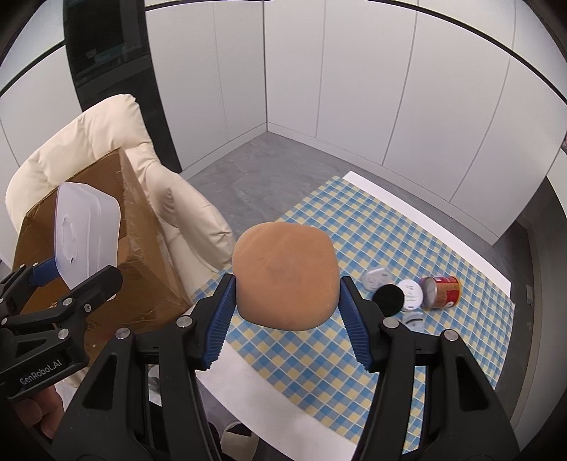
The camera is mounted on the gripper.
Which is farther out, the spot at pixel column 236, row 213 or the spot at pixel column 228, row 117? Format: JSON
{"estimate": "spot at pixel column 228, row 117"}
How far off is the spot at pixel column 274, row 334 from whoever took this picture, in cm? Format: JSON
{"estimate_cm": 28.5}
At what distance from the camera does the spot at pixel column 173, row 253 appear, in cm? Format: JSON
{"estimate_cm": 41.9}
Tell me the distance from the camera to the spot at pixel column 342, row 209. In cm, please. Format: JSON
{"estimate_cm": 43.7}
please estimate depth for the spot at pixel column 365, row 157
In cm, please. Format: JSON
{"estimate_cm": 119.5}
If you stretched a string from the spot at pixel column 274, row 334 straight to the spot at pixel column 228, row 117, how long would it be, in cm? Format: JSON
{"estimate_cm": 126.6}
